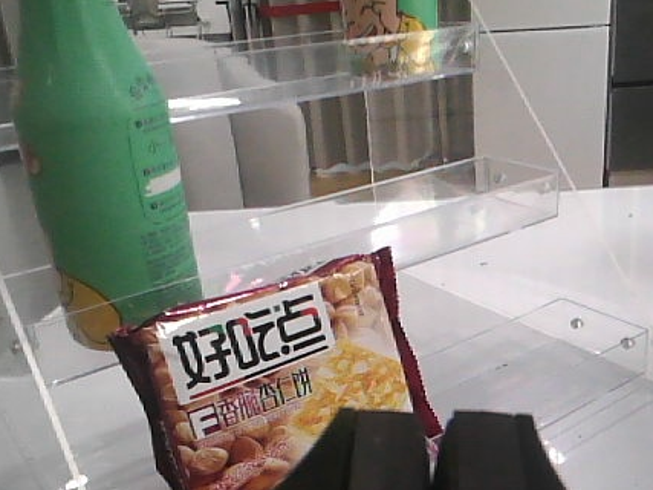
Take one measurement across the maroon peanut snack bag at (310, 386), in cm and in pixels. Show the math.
Physical span ~ 14.4 cm
Edge pixels: (152, 440), (413, 352)
Span in pixels = sqrt((413 - 152)**2 + (440 - 352)**2) = 275 px
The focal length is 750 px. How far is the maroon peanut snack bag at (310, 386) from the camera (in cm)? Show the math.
Depth = focal length * physical span / span in pixels = 750 * 14.4 / 275 = 39.3 cm
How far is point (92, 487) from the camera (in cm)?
42.6
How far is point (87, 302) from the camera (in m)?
0.358
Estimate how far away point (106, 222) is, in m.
0.347
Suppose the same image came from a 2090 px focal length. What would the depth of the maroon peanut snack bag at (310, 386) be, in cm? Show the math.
Depth = focal length * physical span / span in pixels = 2090 * 14.4 / 275 = 109.4 cm
